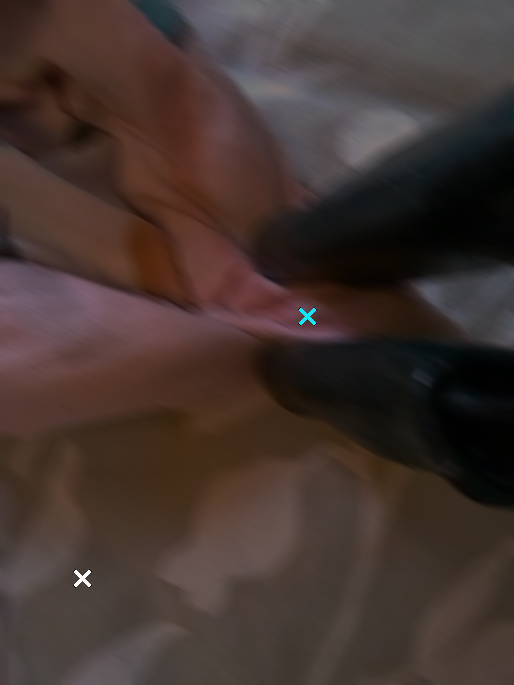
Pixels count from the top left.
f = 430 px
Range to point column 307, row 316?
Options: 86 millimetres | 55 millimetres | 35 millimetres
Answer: 86 millimetres
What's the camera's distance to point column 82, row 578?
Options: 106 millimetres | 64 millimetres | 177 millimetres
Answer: 106 millimetres
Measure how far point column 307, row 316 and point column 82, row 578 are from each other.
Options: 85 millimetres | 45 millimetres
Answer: 85 millimetres
